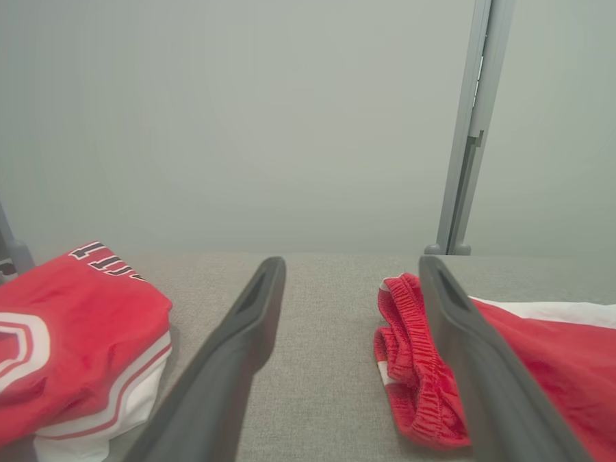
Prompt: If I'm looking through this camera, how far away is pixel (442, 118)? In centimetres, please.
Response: 65.1 cm

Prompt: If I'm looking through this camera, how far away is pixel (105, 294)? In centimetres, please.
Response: 28.9 cm

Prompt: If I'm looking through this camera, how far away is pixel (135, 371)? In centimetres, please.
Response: 23.9 cm

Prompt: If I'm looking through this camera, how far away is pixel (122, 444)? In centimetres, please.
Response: 22.5 cm

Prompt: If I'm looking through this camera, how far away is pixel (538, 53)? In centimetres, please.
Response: 58.6 cm

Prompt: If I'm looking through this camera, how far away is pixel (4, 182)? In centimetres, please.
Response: 74.6 cm

